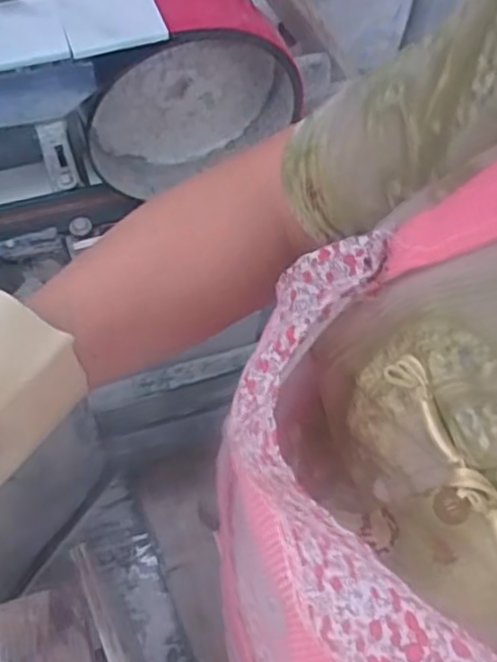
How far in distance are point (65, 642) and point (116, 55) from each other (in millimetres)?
555

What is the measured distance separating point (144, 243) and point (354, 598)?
0.579 feet

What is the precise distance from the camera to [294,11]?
45.11 inches

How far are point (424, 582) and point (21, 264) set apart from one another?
67.1cm

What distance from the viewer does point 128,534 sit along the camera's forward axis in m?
1.23

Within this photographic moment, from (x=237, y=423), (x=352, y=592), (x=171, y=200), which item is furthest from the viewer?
(x=171, y=200)

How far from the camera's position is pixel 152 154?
3.160 ft

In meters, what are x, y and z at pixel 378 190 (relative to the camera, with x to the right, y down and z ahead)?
(0.051, -0.055, 0.274)

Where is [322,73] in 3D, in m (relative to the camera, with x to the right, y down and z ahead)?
(0.129, -0.449, 1.210)

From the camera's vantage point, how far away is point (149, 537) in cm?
121.5

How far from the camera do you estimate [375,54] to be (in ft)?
5.43

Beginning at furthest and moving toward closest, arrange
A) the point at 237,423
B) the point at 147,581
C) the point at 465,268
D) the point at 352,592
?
1. the point at 147,581
2. the point at 237,423
3. the point at 352,592
4. the point at 465,268

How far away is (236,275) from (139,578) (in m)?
0.98

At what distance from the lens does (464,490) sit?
0.19 metres

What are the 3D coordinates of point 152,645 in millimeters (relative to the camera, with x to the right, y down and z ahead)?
(-157, 509, 1143)

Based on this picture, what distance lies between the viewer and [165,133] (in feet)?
3.10

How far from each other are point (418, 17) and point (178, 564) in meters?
1.34

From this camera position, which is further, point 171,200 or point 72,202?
point 72,202

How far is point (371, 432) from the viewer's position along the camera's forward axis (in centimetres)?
23.1

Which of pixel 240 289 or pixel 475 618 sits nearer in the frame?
pixel 475 618

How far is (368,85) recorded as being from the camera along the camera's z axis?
27.3 cm

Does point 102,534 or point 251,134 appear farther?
point 102,534

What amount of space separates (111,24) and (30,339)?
546mm
